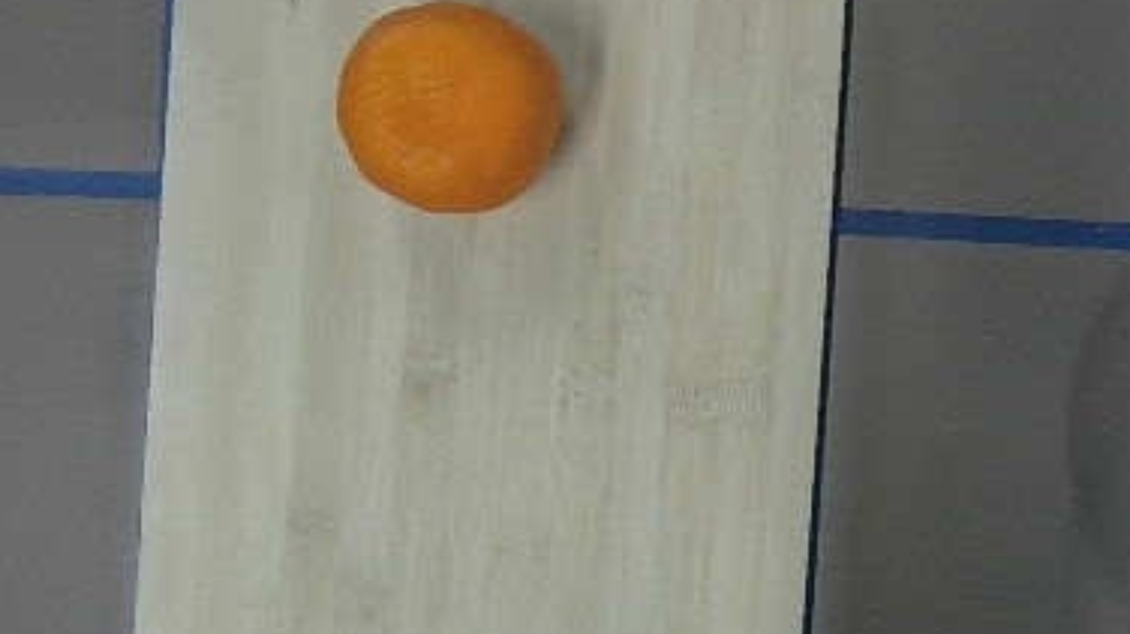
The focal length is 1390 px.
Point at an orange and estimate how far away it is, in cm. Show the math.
Position in the image: (452, 91)
Edges: (351, 57), (549, 156)
Apparent size = √((549 - 351)² + (156 - 57)²) = 221 px
Physical size ≈ 7.1 cm
Depth = focal length × physical size / apparent size = 1390 × 7.1 / 221 = 44.7 cm
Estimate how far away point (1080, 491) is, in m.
0.524
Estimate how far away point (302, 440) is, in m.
0.513
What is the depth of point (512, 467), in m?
0.511
